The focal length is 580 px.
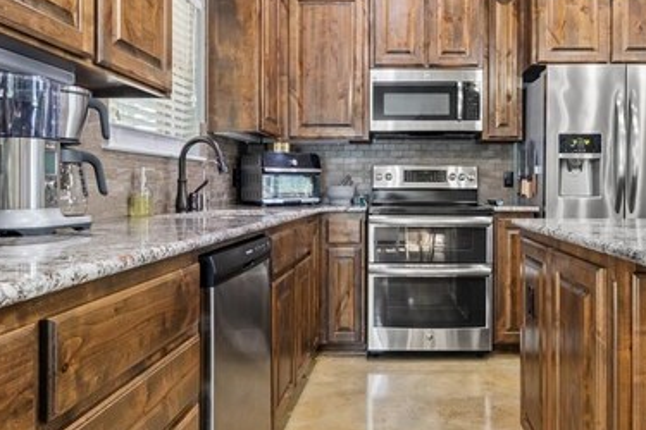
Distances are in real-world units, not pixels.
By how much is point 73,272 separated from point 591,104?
332 centimetres

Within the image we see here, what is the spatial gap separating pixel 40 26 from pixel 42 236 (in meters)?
0.48

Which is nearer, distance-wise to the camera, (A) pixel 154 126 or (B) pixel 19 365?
(B) pixel 19 365

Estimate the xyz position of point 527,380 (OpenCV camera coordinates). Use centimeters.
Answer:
(78, 63, 212)

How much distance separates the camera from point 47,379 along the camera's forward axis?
0.85 m

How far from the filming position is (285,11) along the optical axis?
3.98 m

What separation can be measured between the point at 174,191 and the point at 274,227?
0.88 m

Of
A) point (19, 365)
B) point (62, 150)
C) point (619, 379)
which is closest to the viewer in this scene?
point (19, 365)

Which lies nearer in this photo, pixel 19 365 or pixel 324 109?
pixel 19 365

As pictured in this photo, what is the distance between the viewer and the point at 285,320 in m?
2.53

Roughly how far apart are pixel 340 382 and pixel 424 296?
2.58 feet

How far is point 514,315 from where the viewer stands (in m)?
3.60

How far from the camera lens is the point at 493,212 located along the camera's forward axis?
3.60 metres

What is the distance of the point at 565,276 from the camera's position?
159 cm

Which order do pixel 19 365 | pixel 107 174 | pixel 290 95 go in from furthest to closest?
1. pixel 290 95
2. pixel 107 174
3. pixel 19 365

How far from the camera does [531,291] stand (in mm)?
2035

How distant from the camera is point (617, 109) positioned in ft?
11.1

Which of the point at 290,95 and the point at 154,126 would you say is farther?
the point at 290,95

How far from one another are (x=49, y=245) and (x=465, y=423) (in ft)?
6.39

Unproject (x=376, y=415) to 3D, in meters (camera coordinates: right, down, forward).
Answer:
(0.26, 0.94, 2.70)

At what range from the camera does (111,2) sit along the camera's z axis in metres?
1.66

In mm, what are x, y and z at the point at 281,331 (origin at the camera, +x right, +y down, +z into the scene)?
(-162, 481, 2442)

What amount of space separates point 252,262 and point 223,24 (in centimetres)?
211
